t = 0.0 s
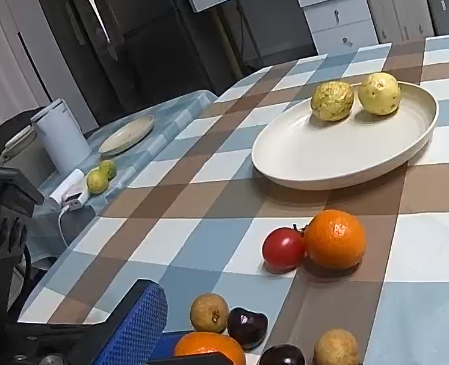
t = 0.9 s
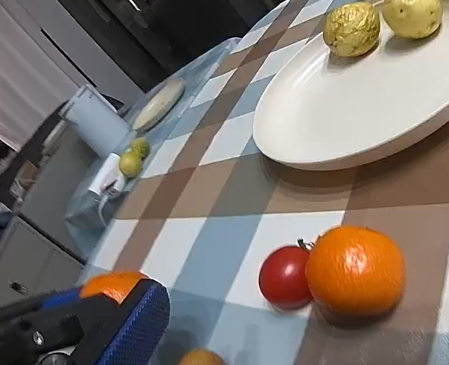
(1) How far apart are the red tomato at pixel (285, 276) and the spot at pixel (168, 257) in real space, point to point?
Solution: About 161 mm.
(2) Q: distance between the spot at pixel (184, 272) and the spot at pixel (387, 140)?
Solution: Just about 179 mm.
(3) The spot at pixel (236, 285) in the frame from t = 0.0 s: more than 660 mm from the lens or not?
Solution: no
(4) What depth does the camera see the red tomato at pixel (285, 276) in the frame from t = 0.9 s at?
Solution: Depth: 168 mm.
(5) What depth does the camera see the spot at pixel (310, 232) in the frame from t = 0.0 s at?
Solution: About 236 mm from the camera.
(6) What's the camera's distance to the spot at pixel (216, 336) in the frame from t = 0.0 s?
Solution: Roughly 201 mm.
